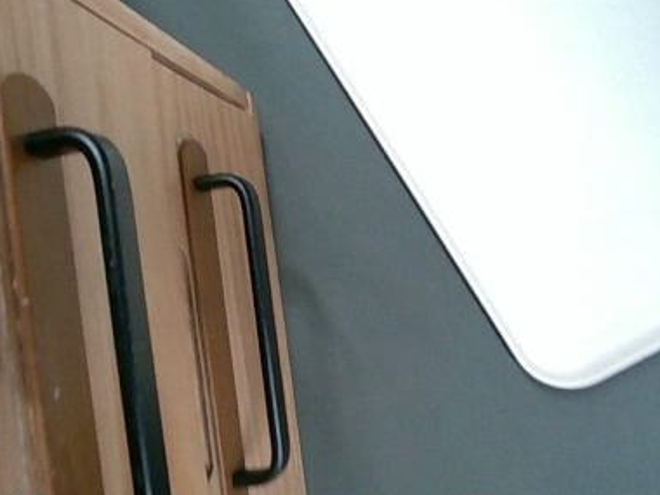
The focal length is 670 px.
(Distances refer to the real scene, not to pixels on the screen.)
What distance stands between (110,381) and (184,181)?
13.4 cm

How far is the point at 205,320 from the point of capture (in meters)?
0.348

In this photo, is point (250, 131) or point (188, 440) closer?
point (188, 440)

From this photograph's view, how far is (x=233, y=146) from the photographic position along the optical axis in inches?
16.90

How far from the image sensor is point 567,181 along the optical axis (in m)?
0.444

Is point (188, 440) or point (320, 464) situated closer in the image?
point (188, 440)

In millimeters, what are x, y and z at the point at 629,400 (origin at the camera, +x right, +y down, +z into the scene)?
(190, 98, 435)

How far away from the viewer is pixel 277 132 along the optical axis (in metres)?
0.492

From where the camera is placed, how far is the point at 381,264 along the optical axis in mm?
474

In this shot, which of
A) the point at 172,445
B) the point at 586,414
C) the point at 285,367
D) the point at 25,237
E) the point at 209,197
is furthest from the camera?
the point at 285,367

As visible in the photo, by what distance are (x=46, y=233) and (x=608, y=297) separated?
0.350 metres

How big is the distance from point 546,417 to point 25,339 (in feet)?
1.150

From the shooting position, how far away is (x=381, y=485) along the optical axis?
47.3 cm

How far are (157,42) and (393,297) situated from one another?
0.760ft

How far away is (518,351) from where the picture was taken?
44.8 cm

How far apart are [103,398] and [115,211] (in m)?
0.072

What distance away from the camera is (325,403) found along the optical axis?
483 mm

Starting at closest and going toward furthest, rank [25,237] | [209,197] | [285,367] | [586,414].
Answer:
[25,237] < [209,197] < [586,414] < [285,367]

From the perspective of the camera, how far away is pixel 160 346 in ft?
0.959

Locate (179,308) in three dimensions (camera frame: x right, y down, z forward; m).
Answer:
(-0.073, 0.030, 0.321)

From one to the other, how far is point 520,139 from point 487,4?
9.2cm

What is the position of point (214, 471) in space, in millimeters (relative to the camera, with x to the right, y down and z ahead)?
(-59, 115, 335)
